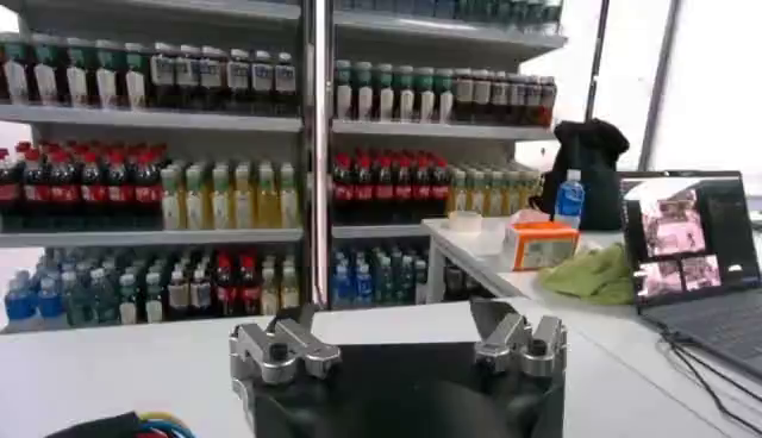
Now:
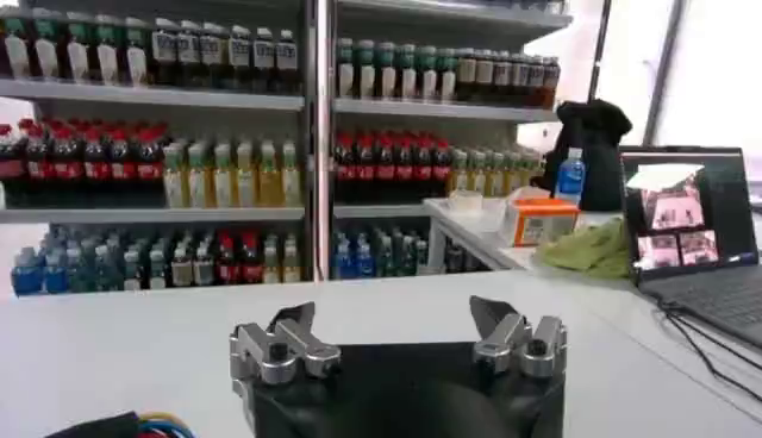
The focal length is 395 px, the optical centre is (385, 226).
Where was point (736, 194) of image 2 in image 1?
[736, 218]
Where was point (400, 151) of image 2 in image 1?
[399, 171]
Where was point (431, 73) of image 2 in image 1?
[429, 93]
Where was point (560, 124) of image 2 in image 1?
[557, 143]
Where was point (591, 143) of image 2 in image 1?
[589, 163]
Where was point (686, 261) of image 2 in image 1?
[689, 288]
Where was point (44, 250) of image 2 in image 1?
[39, 274]
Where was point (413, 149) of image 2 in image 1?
[412, 168]
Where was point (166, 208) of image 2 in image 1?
[163, 230]
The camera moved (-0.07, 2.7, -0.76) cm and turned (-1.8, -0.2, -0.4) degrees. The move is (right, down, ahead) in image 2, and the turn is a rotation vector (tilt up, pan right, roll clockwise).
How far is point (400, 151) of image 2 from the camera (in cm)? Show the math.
In image 1: (399, 171)
Lens distortion: small
With the camera's turn undone = (399, 171) rotated by (1.8, 0.2, 0.4) degrees = (401, 158)
Parallax in y = 158 - 151 = 7 px, too small to triangulate
Depth by eye ≈ 140.2 cm
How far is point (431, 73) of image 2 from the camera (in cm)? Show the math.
In image 1: (429, 93)
Lens distortion: small
With the camera's turn undone = (429, 93) rotated by (1.8, 0.2, 0.4) degrees = (432, 79)
Parallax in y = 79 - 73 = 6 px, too small to triangulate
Depth by eye ≈ 136.3 cm
